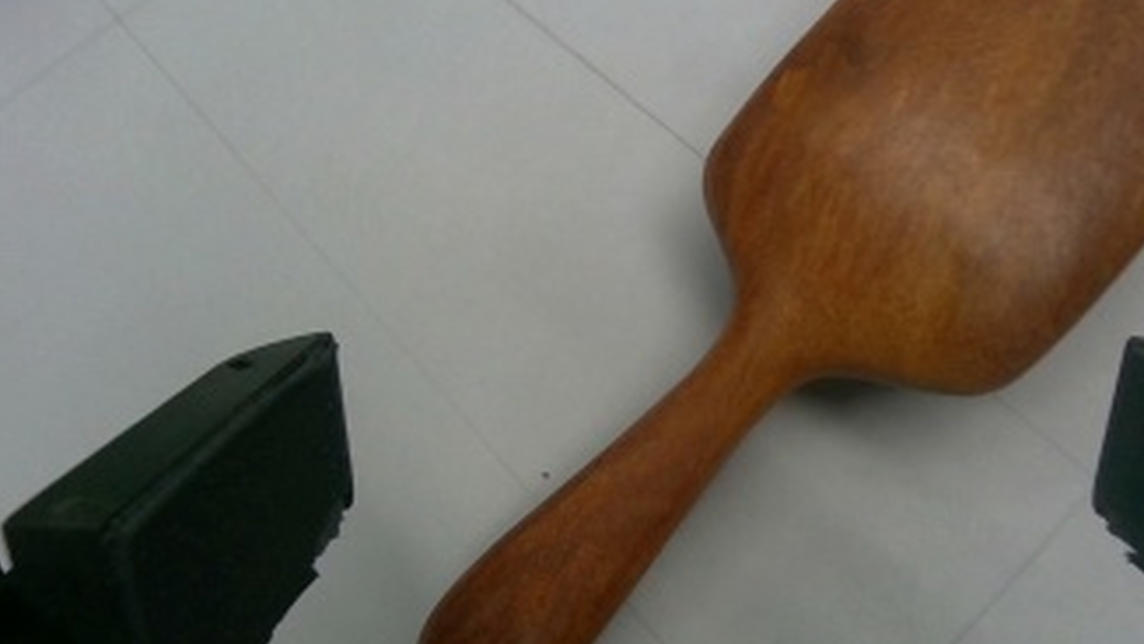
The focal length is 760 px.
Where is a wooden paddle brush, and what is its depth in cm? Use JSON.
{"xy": [886, 253], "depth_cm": 14.8}
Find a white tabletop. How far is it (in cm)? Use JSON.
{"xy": [344, 166], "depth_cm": 21.9}
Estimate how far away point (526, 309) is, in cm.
19.7
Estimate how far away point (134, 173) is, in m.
0.23
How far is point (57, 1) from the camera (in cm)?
25.7
